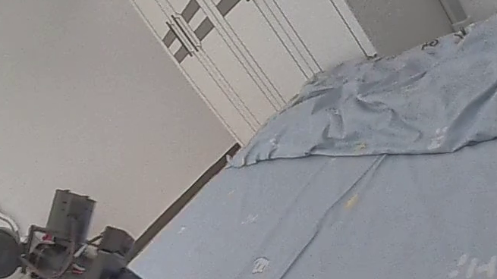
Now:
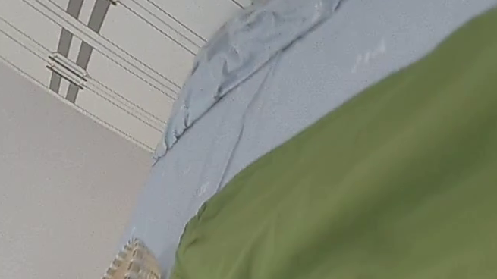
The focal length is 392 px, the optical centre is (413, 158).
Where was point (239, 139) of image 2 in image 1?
[313, 238]
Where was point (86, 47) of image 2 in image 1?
[208, 23]
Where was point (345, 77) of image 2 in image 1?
[440, 272]
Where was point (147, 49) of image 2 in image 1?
[264, 51]
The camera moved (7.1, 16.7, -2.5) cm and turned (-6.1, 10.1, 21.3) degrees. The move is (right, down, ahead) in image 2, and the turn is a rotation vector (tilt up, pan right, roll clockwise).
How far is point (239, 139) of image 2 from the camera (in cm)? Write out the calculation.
In image 1: (313, 238)
Lens distortion: too large to triangulate
Depth by eye ≈ 61.8 cm
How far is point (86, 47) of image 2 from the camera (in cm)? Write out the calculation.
In image 1: (208, 23)
Lens distortion: too large to triangulate
Depth by eye ≈ 150.6 cm
